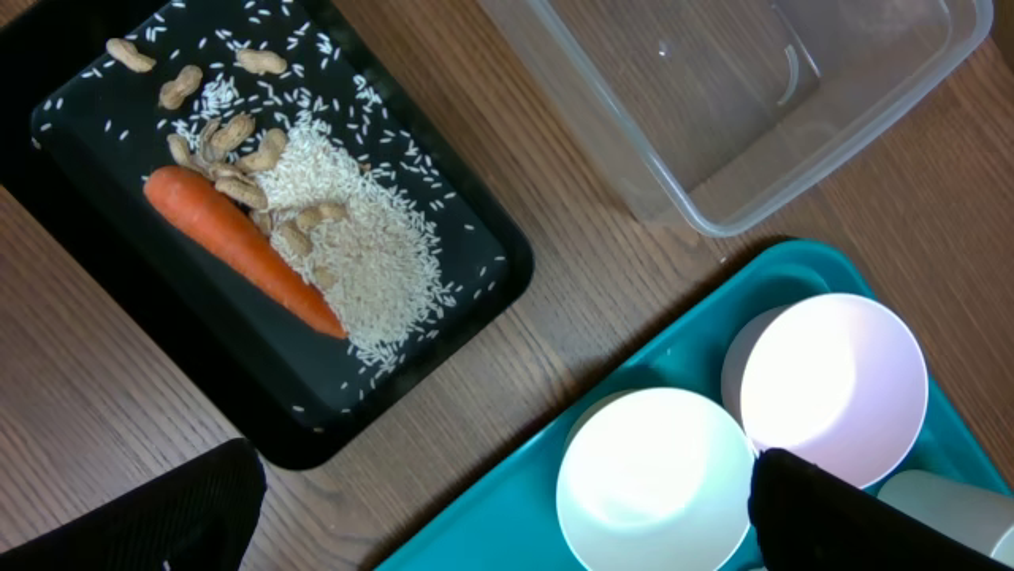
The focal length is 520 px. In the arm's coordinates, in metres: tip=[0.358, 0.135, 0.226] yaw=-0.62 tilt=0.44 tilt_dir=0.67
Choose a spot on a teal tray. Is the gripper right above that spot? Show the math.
Teal tray: at (495, 532)
Going straight down, the gripper lands at: (458, 327)
Offset right in the image ≈ 0.024 m
Offset up in the image ≈ -0.132 m
Image right, in the arm's axes = (cos(yaw), sin(yaw)) = (cos(-0.62), sin(-0.62)) = (0.814, -0.581)
Image up, in the arm's axes = (-sin(yaw), cos(yaw)) = (0.581, 0.814)
Move = offset right × image right + offset up × image up = 0.024 × (0.814, -0.581) + (-0.132) × (0.581, 0.814) = (-0.057, -0.121) m
New position = tip + move = (0.358, 0.135) + (-0.057, -0.121) = (0.301, 0.014) m
Distance to move = √((-0.057)² + (-0.121)²) = 0.134 m
Lined up (within 0.02 m)? 0.134 ≥ 0.02, so no
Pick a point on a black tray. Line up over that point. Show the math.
Black tray: at (233, 340)
Going straight down, the gripper lands at: (458, 327)
Offset right in the image ≈ -0.135 m
Offset up in the image ≈ -0.008 m
Image right, in the arm's axes = (cos(yaw), sin(yaw)) = (cos(-0.62), sin(-0.62)) = (0.814, -0.581)
Image up, in the arm's axes = (-sin(yaw), cos(yaw)) = (0.581, 0.814)
Move = offset right × image right + offset up × image up = -0.135 × (0.814, -0.581) + (-0.008) × (0.581, 0.814) = (-0.115, 0.072) m
New position = tip + move = (0.358, 0.135) + (-0.115, 0.072) = (0.243, 0.207) m
Distance to move = √((-0.115)² + 0.072²) = 0.136 m
Lined up before the move (within 0.02 m)? 0.136 ≥ 0.02, so no
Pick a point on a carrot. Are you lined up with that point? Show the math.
Carrot: at (192, 205)
Going straight down, the gripper lands at: (458, 327)
Offset right in the image ≈ -0.146 m
Offset up in the image ≈ 0.069 m
Image right, in the arm's axes = (cos(yaw), sin(yaw)) = (cos(-0.62), sin(-0.62)) = (0.814, -0.581)
Image up, in the arm's axes = (-sin(yaw), cos(yaw)) = (0.581, 0.814)
Move = offset right × image right + offset up × image up = -0.146 × (0.814, -0.581) + 0.069 × (0.581, 0.814) = (-0.079, 0.141) m
New position = tip + move = (0.358, 0.135) + (-0.079, 0.141) = (0.279, 0.276) m
Distance to move = √((-0.079)² + 0.141²) = 0.162 m
Lined up (within 0.02 m)? 0.162 ≥ 0.02, so no
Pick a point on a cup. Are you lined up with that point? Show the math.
Cup: at (826, 379)
Going straight down, the gripper lands at: (458, 327)
Offset right in the image ≈ 0.238 m
Offset up in the image ≈ -0.033 m
Image right, in the arm's axes = (cos(yaw), sin(yaw)) = (cos(-0.62), sin(-0.62)) = (0.814, -0.581)
Image up, in the arm's axes = (-sin(yaw), cos(yaw)) = (0.581, 0.814)
Move = offset right × image right + offset up × image up = 0.238 × (0.814, -0.581) + (-0.033) × (0.581, 0.814) = (0.175, -0.165) m
New position = tip + move = (0.358, 0.135) + (0.175, -0.165) = (0.533, -0.030) m
Distance to move = √(0.175² + (-0.165)²) = 0.241 m
Lined up (within 0.02 m)? 0.241 ≥ 0.02, so no
